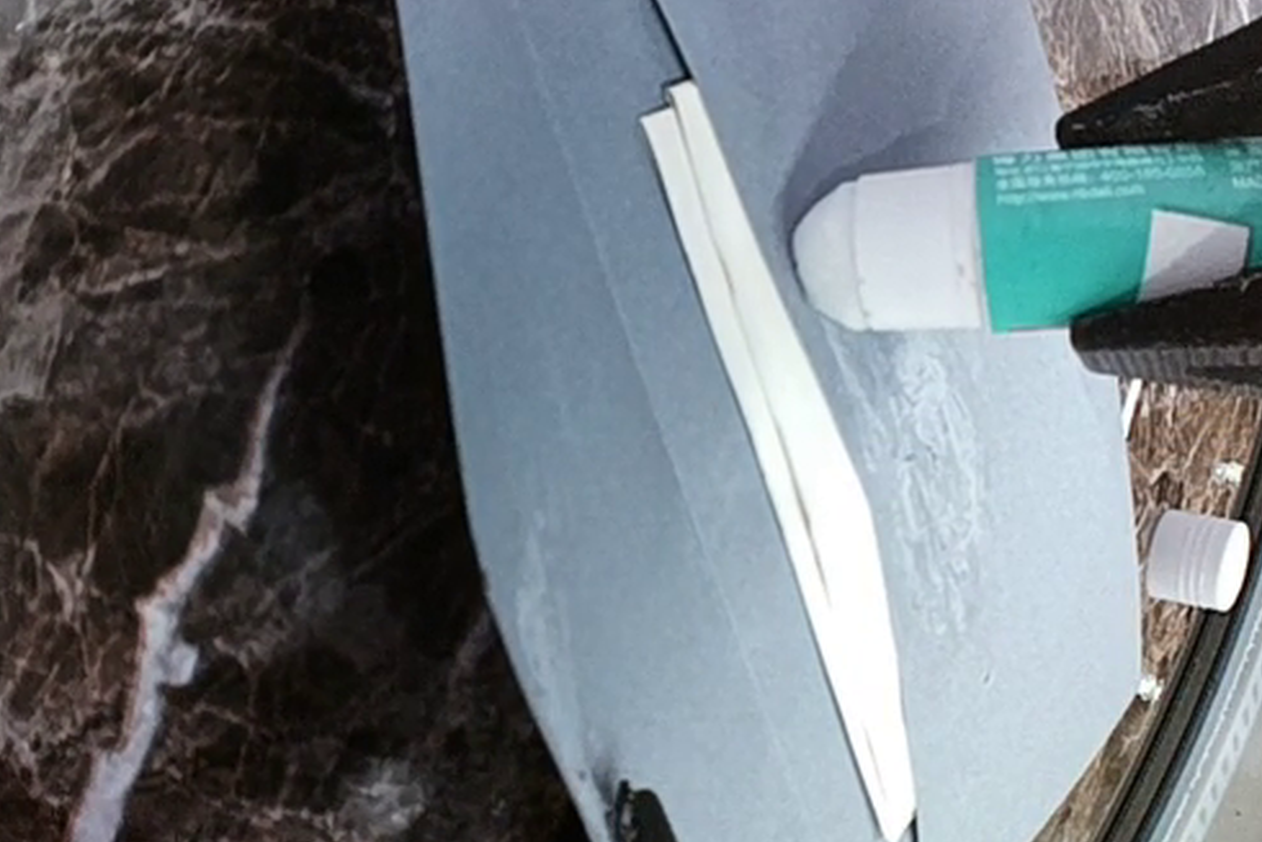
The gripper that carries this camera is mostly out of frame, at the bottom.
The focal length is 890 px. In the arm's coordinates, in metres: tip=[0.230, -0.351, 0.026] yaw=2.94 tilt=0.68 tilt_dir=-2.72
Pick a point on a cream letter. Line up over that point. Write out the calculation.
Cream letter: pixel (565, 356)
Going straight down, the gripper lands at: (564, 788)
Offset right in the image ~ -0.002 m
Offset up in the image ~ 0.054 m
Image right, in the arm's axes = (cos(yaw), sin(yaw)) = (cos(2.94), sin(2.94)) = (-0.980, 0.200)
Image up, in the arm's axes = (-sin(yaw), cos(yaw)) = (-0.200, -0.980)
Move = offset right * image right + offset up * image up = -0.002 * (-0.980, 0.200) + 0.054 * (-0.200, -0.980) = (-0.009, -0.053) m
New position = tip + move = (0.230, -0.351) + (-0.009, -0.053) = (0.221, -0.404) m
Length of the move = sqrt((-0.009)**2 + (-0.053)**2) = 0.054 m
Lined up to begin with (within 0.02 m)? 0.054 >= 0.02, so no
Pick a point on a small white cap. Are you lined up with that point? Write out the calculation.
Small white cap: pixel (1196, 557)
Going straight down, the gripper lands at: (564, 788)
Offset right in the image ~ 0.173 m
Offset up in the image ~ -0.003 m
Image right, in the arm's axes = (cos(yaw), sin(yaw)) = (cos(2.94), sin(2.94)) = (-0.980, 0.200)
Image up, in the arm's axes = (-sin(yaw), cos(yaw)) = (-0.200, -0.980)
Move = offset right * image right + offset up * image up = 0.173 * (-0.980, 0.200) + (-0.003) * (-0.200, -0.980) = (-0.169, 0.038) m
New position = tip + move = (0.230, -0.351) + (-0.169, 0.038) = (0.061, -0.313) m
Length of the move = sqrt((-0.169)**2 + 0.038**2) = 0.173 m
Lined up (within 0.02 m)? 0.173 >= 0.02, so no
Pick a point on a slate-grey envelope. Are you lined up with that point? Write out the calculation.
Slate-grey envelope: pixel (565, 253)
Going straight down, the gripper lands at: (564, 788)
Offset right in the image ~ -0.001 m
Offset up in the image ~ 0.065 m
Image right, in the arm's axes = (cos(yaw), sin(yaw)) = (cos(2.94), sin(2.94)) = (-0.980, 0.200)
Image up, in the arm's axes = (-sin(yaw), cos(yaw)) = (-0.200, -0.980)
Move = offset right * image right + offset up * image up = -0.001 * (-0.980, 0.200) + 0.065 * (-0.200, -0.980) = (-0.012, -0.064) m
New position = tip + move = (0.230, -0.351) + (-0.012, -0.064) = (0.218, -0.415) m
Length of the move = sqrt((-0.012)**2 + (-0.064)**2) = 0.065 m
Lined up (within 0.02 m)? 0.065 >= 0.02, so no
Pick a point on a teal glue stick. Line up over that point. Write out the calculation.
Teal glue stick: pixel (1080, 227)
Going straight down, the gripper lands at: (564, 788)
Offset right in the image ~ 0.046 m
Offset up in the image ~ 0.068 m
Image right, in the arm's axes = (cos(yaw), sin(yaw)) = (cos(2.94), sin(2.94)) = (-0.980, 0.200)
Image up, in the arm's axes = (-sin(yaw), cos(yaw)) = (-0.200, -0.980)
Move = offset right * image right + offset up * image up = 0.046 * (-0.980, 0.200) + 0.068 * (-0.200, -0.980) = (-0.059, -0.057) m
New position = tip + move = (0.230, -0.351) + (-0.059, -0.057) = (0.171, -0.408) m
Length of the move = sqrt((-0.059)**2 + (-0.057)**2) = 0.082 m
Lined up to begin with (within 0.02 m)? 0.082 >= 0.02, so no
